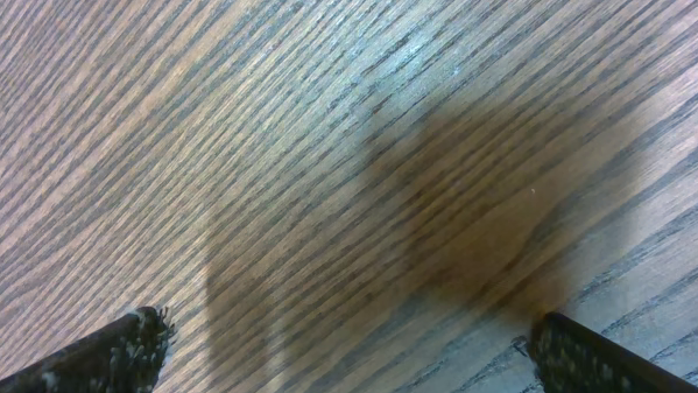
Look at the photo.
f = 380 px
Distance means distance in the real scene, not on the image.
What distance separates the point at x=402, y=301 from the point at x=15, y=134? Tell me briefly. Roughly 5.7in.
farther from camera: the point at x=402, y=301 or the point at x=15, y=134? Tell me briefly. The point at x=15, y=134, it's more distant.
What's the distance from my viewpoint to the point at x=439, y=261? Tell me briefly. Close to 4.0in.
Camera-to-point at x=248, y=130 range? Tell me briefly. About 4.3in.
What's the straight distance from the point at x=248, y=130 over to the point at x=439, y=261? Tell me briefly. 2.6in or so.
